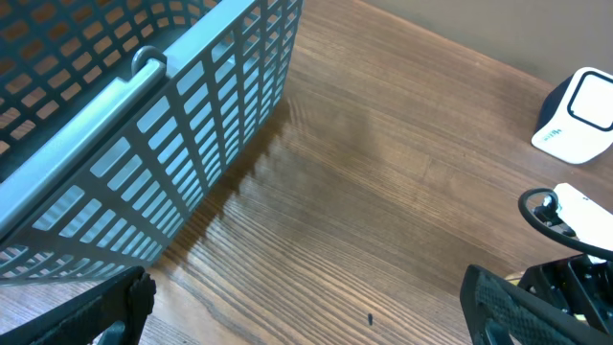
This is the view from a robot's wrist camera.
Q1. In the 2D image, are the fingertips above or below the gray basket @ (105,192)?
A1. In the 2D image, the fingertips are below the gray basket @ (105,192).

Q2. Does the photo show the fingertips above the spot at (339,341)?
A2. Yes.

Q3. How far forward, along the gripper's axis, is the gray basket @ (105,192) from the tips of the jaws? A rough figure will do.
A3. Approx. 10 cm.

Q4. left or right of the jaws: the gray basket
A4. Confirmed: left.

